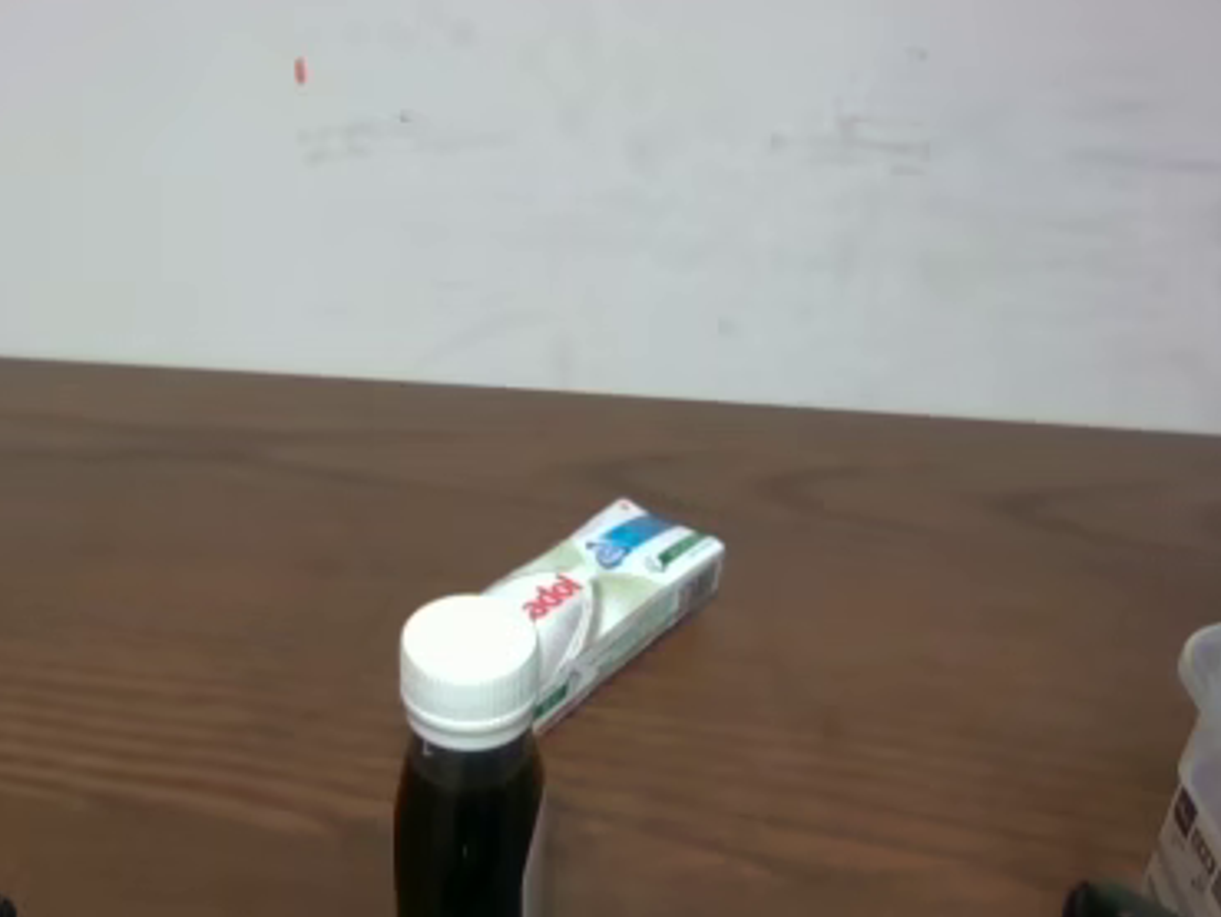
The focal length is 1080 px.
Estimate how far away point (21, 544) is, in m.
0.471
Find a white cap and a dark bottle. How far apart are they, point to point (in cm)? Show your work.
White cap: at (474, 663), depth: about 22.7 cm
Dark bottle: at (474, 769), depth: about 23.3 cm
Offset in the image plane: about 2.4 cm
Depth offset = 23.3 - 22.7 = 0.6 cm
Straight-line distance = sqrt(offset in the image plane^2 + depth offset^2) = sqrt(2.4^2 + 0.6^2) = 2.5 cm
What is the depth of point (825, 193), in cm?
54.6
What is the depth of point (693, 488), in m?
0.524
